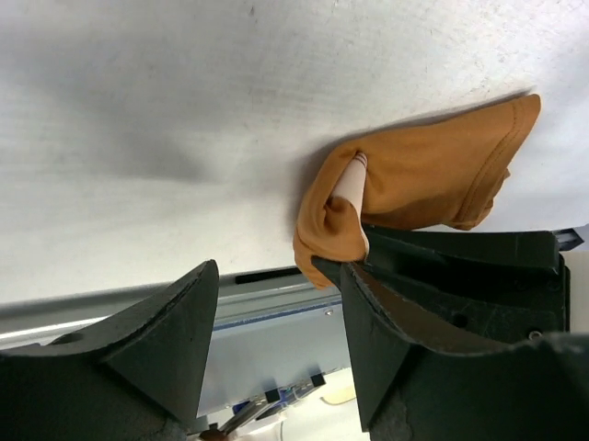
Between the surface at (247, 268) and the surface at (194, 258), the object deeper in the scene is the surface at (247, 268).
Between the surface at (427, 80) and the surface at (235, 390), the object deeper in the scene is the surface at (235, 390).
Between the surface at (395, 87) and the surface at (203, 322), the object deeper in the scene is the surface at (395, 87).
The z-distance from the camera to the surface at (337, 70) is 6 in.
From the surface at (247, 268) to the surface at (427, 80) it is 6 in.
